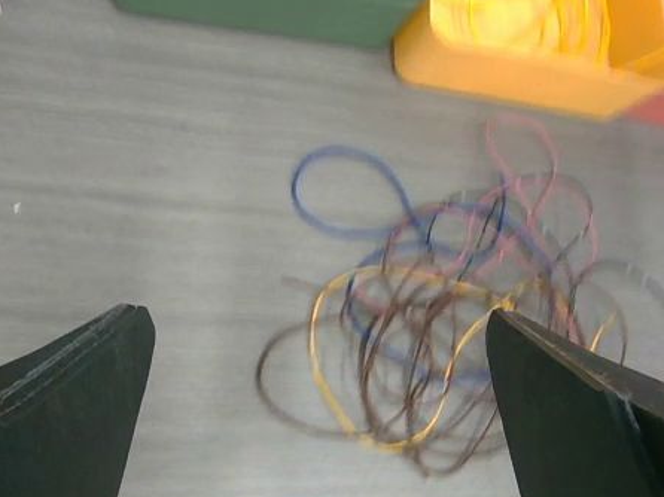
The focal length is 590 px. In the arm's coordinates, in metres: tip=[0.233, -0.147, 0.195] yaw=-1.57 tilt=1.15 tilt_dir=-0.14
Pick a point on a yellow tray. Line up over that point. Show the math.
Yellow tray: pixel (441, 57)
Where the gripper would land: (221, 368)
Gap right in the image ≈ 0.117 m
Gap up in the image ≈ 0.184 m
Image right, in the arm's axes = (cos(yaw), sin(yaw)) = (cos(-1.57), sin(-1.57)) = (0.001, -1.000)
Image up, in the arm's axes = (-sin(yaw), cos(yaw)) = (1.000, 0.001)
Move = gap right * image right + gap up * image up = 0.117 * (0.001, -1.000) + 0.184 * (1.000, 0.001) = (0.184, -0.117) m
Target = tip + move = (0.233, -0.147) + (0.184, -0.117) = (0.417, -0.264) m
Length of the move = sqrt(0.184^2 + (-0.117)^2) = 0.218 m
Lined up before the move (within 0.02 m)? 0.218 >= 0.02, so no
